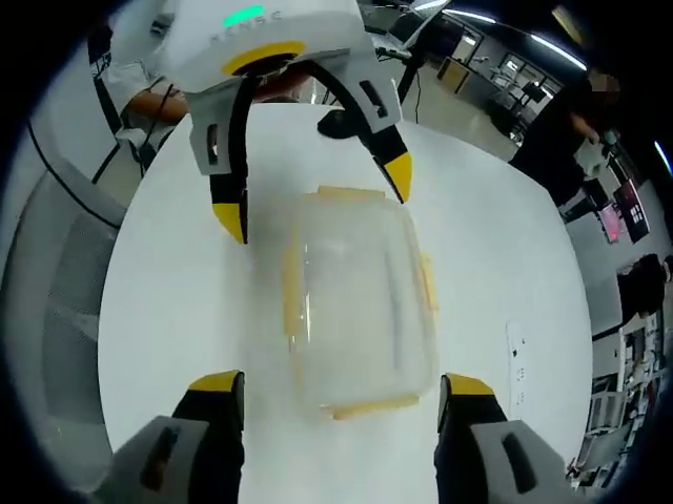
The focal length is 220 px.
Quick one: the point at [472, 159] or the container at [358, 305], which is farther out from the camera?
the point at [472, 159]
Does the point at [283, 105] sit beyond the 160 millimeters mark from the camera? Write 1 for yes and 0 for no.
1
From the viewpoint of this shot, is the point at [253, 433] under 70 millimeters away? Write 1 for yes and 0 for no.
0
Roughly how far is the container at [358, 305] from the point at [289, 341] in the actual scene?
79 millimeters
